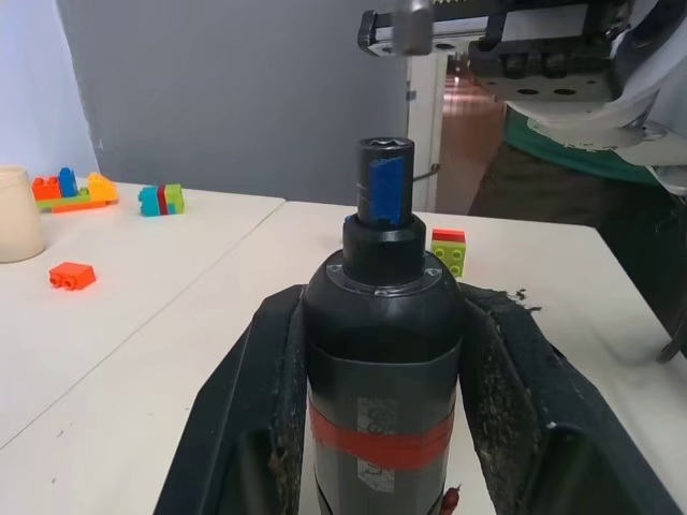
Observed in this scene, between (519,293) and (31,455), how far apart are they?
14.34 inches

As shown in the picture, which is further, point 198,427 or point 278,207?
point 278,207

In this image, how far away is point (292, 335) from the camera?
2.98 inches

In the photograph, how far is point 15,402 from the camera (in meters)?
0.258

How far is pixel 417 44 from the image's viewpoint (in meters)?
0.069

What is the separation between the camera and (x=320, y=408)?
0.091 metres

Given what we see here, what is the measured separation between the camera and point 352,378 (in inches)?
3.19

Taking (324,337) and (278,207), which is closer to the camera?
(324,337)

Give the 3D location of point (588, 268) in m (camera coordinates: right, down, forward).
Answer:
(0.245, 0.007, 0.419)

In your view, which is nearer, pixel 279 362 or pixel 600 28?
pixel 279 362

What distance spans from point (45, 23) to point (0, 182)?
434mm

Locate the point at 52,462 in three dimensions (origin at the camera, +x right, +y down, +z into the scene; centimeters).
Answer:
(-15.4, 10.7, 22.1)

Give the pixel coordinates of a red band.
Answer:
(380, 437)

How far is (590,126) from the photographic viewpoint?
133 mm

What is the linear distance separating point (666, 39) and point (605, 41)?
3.7 cm

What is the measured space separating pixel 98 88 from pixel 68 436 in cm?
69.3

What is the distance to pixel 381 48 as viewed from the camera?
13.0cm

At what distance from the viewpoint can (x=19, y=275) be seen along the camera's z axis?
40.8 cm
